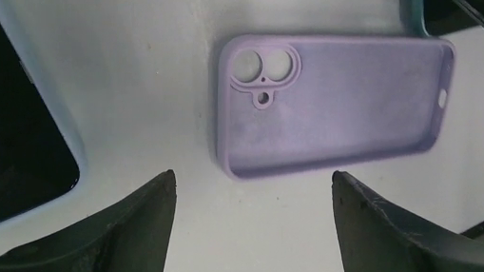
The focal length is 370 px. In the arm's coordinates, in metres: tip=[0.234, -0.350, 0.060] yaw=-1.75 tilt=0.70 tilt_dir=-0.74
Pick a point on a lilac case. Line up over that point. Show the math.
Lilac case: pixel (358, 99)
Going straight down, the gripper lands at: (212, 142)
Gap right in the image ≈ 0.092 m
Gap up in the image ≈ 0.015 m
Image right, in the arm's axes = (cos(yaw), sin(yaw)) = (cos(-1.75), sin(-1.75)) = (-0.178, -0.984)
Image up, in the arm's axes = (-sin(yaw), cos(yaw)) = (0.984, -0.178)
Move = gap right · image right + gap up · image up = 0.092 · (-0.178, -0.984) + 0.015 · (0.984, -0.178) = (-0.002, -0.093) m
Target = tip + move = (0.234, -0.350) + (-0.002, -0.093) = (0.232, -0.443) m
Length of the move = √((-0.002)² + (-0.093)²) = 0.093 m
Lined up to begin with (within 0.02 m)? 0.093 ≥ 0.02, so no
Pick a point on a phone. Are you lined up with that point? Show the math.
Phone: pixel (438, 16)
Going straight down, the gripper lands at: (212, 142)
Gap right in the image ≈ 0.135 m
Gap up in the image ≈ 0.063 m
Image right, in the arm's axes = (cos(yaw), sin(yaw)) = (cos(-1.75), sin(-1.75)) = (-0.178, -0.984)
Image up, in the arm's axes = (-sin(yaw), cos(yaw)) = (0.984, -0.178)
Move = gap right · image right + gap up · image up = 0.135 · (-0.178, -0.984) + 0.063 · (0.984, -0.178) = (0.038, -0.144) m
Target = tip + move = (0.234, -0.350) + (0.038, -0.144) = (0.272, -0.494) m
Length of the move = √(0.038² + (-0.144)²) = 0.149 m
Lined up (within 0.02 m)? 0.149 ≥ 0.02, so no
